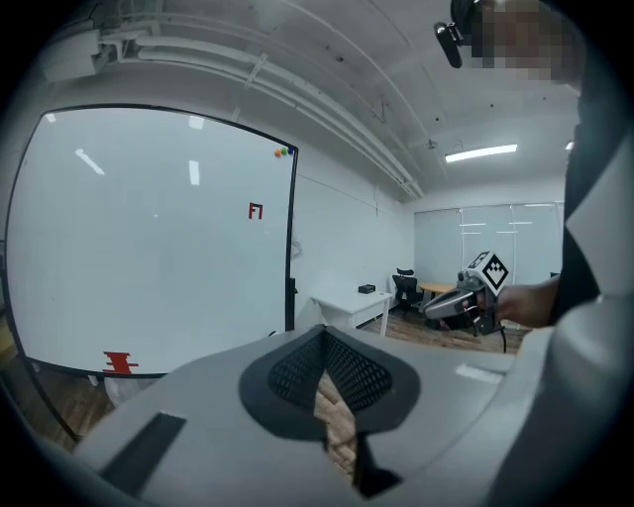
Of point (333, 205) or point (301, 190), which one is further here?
point (333, 205)

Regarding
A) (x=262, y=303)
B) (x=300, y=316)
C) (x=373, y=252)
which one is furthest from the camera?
(x=373, y=252)

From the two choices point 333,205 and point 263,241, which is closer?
point 263,241

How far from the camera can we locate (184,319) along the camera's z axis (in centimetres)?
34.9

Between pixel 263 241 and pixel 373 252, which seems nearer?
pixel 263 241

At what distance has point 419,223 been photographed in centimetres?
318.0

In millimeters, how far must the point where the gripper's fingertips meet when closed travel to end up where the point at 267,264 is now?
471

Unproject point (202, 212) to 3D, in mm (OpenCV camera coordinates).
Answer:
(-359, -125, 390)

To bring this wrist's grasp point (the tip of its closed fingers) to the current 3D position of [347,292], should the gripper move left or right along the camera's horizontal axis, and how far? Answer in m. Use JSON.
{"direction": "right", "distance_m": 0.385}

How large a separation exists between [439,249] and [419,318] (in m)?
1.58

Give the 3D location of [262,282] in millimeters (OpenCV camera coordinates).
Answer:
(-206, 110, 523)

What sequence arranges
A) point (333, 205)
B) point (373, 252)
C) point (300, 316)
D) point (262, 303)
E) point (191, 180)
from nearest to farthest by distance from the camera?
1. point (191, 180)
2. point (262, 303)
3. point (300, 316)
4. point (333, 205)
5. point (373, 252)

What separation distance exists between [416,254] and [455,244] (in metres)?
0.91

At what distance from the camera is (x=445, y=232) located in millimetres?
2710

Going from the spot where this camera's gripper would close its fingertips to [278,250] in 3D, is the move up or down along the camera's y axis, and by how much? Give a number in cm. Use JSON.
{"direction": "up", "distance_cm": 6.3}

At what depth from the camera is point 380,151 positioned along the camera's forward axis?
6.118 feet

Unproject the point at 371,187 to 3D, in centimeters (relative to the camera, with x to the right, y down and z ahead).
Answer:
(102.2, -124.3, 263.8)

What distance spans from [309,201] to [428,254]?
297.8cm

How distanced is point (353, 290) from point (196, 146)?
2159 mm

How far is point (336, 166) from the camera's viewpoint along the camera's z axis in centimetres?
206.6

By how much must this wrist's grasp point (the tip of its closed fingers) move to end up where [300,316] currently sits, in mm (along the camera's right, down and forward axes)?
(-218, 707, 1586)

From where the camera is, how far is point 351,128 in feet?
5.06

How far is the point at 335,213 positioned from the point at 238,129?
169.9 centimetres

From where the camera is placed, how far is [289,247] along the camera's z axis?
0.60 metres

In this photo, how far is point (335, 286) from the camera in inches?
80.37

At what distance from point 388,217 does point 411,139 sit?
5.307 ft

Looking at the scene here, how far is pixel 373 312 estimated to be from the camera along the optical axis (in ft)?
8.85
